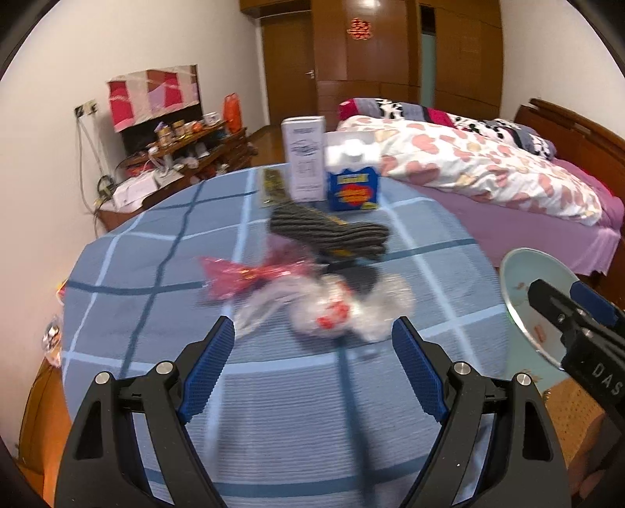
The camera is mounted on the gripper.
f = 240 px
Looking through the camera, the worktop at (273, 390) is about 16.1 cm away.
Looking through the camera, the spot at (163, 313) is about 22.0 cm away.
Looking through the camera, the spot at (513, 297) is about 31.8 cm away.
Looking through the camera, the spot at (263, 215) is about 34.8 cm away.
Looking through the camera, the spot at (345, 304) is about 18.1 cm away.
Looking through the camera, the spot at (354, 106) is about 138.5 cm away.
